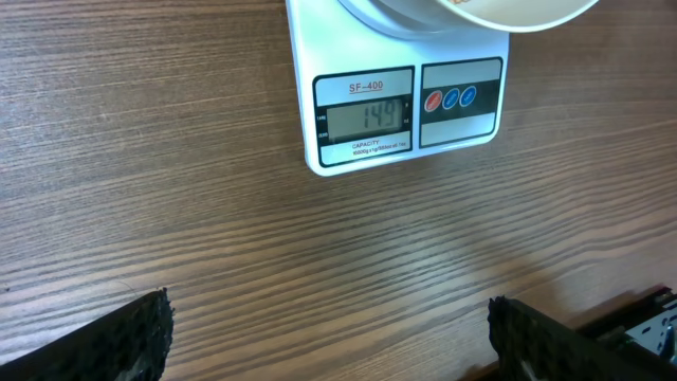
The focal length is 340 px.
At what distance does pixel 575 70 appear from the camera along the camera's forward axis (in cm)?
29.4

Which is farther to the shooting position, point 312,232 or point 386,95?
point 312,232

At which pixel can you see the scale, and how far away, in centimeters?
[307,64], 18.9 centimeters

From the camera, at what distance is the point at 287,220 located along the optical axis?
23.1 centimetres

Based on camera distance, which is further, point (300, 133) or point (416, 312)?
point (416, 312)

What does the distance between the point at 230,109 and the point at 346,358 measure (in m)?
0.21

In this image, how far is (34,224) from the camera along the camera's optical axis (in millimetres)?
178

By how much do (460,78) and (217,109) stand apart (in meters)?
0.16

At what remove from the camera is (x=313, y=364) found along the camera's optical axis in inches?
10.59

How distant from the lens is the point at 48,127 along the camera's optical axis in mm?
171

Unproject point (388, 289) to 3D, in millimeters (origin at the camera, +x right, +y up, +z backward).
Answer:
(40, -79, -278)

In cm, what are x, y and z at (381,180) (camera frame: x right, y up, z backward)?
(3.0, 0.8, -25.0)

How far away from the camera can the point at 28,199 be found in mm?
175

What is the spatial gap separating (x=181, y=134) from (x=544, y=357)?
19.2 centimetres

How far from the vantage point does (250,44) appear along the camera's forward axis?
7.70 inches

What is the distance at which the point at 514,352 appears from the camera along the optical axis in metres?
0.09

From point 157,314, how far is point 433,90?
0.657ft

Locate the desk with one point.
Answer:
(212, 243)

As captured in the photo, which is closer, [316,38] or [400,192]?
[316,38]
